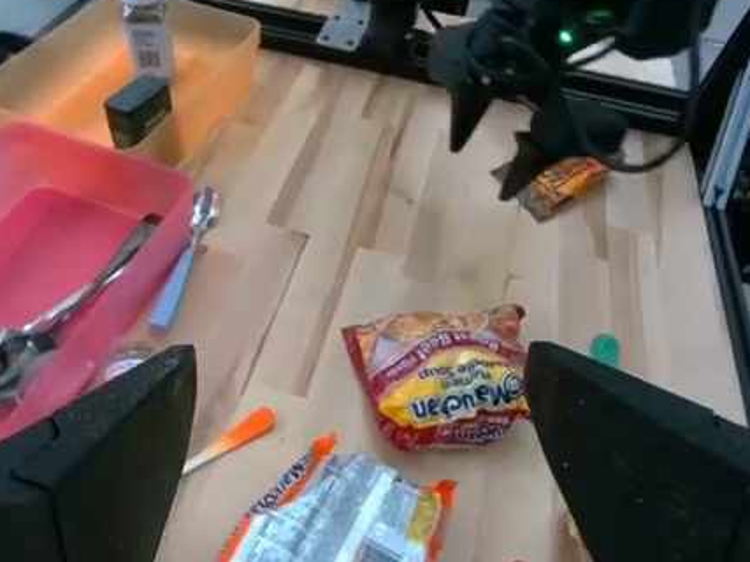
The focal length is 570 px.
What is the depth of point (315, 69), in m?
0.686
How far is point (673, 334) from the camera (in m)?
0.466
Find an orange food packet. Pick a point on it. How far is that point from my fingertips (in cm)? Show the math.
Where the fingertips would meet: pixel (363, 366), depth ≈ 11.0 cm
Orange food packet: pixel (343, 522), depth ≈ 32.5 cm
Ahead = object depth − fingertip depth = 32.5 − 11.0 = 21.5 cm
Right of the fingertips ≈ 0.9 cm
Down from the fingertips ≈ 12.8 cm
Straight-line distance = √(ahead² + right² + down²) = √(21.5² + 0.9² + 12.8²) = 25.0 cm
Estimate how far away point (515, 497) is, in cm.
37.5
